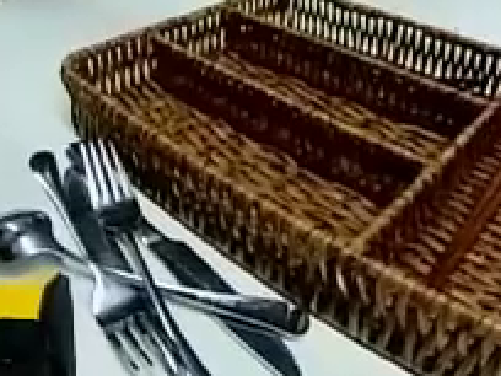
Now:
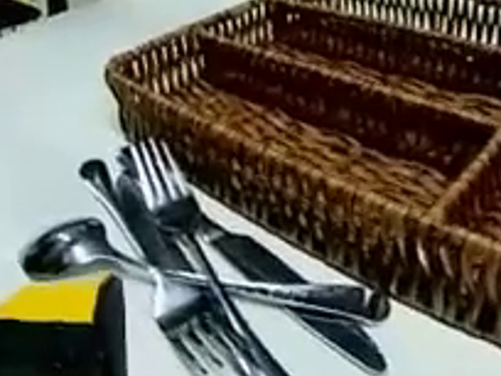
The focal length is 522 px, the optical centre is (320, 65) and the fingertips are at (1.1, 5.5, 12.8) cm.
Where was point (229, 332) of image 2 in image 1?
[160, 332]
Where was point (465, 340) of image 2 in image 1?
[375, 360]
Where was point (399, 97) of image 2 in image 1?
[336, 125]
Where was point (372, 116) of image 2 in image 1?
[310, 140]
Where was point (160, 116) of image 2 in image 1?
[110, 120]
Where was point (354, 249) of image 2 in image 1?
[281, 265]
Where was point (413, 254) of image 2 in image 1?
[333, 278]
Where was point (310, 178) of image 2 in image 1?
[245, 197]
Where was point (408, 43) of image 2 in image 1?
[354, 67]
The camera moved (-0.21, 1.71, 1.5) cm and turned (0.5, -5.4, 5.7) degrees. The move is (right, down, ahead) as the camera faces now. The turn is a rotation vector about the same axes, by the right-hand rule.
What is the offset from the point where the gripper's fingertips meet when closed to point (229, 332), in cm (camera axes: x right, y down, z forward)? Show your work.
Match in image 1: (160, 332)
Lens distortion: too large to triangulate
Estimated depth ≈ 19.9 cm
Right of the camera ≈ -3.9 cm
Down from the camera ≈ 11.4 cm
Offset = (right, down, depth) − fingertips = (-3.9, 11.4, 19.9) − (1.1, 5.5, 12.8) = (-5.0, 5.9, 7.1) cm
Between the fingers? no
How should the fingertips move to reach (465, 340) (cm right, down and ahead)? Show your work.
Match in image 1: (375, 360)
Lens distortion: too large to triangulate
Estimated depth ≈ 18.8 cm
Right of the camera ≈ 6.0 cm
Down from the camera ≈ 11.4 cm
Offset = (right, down, depth) − fingertips = (6.0, 11.4, 18.8) − (1.1, 5.5, 12.8) = (4.9, 5.9, 6.0) cm
Between the fingers? no
